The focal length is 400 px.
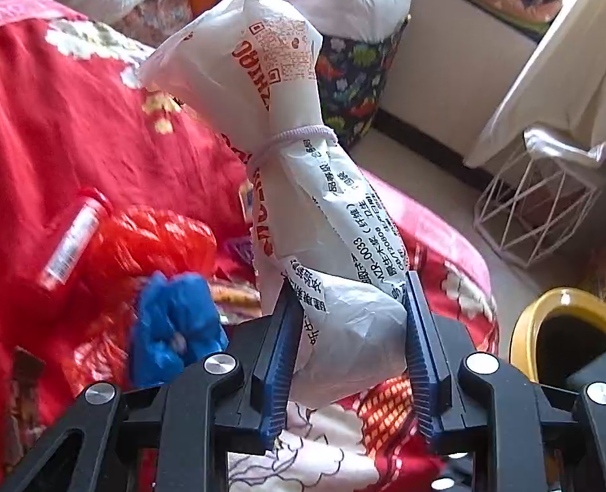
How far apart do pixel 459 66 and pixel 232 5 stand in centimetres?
141.7

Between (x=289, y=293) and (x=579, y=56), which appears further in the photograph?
(x=579, y=56)

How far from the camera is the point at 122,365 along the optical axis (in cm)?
17.1

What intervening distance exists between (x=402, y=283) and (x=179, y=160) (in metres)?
0.258

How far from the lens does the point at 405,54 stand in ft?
4.401

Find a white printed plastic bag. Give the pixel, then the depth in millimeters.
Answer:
[308,197], 113 millimeters

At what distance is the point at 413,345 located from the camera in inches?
3.73

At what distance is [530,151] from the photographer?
109.3 cm

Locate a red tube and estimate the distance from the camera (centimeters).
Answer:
[77,239], 20.8 centimeters

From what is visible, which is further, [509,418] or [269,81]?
[269,81]

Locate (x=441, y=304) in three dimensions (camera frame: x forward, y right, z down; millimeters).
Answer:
(327, 117, 52)

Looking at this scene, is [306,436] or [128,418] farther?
[306,436]

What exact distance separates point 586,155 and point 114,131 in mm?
1219

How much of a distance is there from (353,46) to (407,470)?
3.495 feet

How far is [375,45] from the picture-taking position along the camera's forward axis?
1.035 m

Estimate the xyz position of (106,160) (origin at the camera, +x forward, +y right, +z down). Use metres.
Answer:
(0.291, -0.160, -0.064)

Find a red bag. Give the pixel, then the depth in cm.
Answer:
(145, 243), 20.7 cm

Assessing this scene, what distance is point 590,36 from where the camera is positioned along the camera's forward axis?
0.892 m

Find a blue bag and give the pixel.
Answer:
(174,324)

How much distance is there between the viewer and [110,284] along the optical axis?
19.5 centimetres

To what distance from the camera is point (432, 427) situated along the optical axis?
69mm
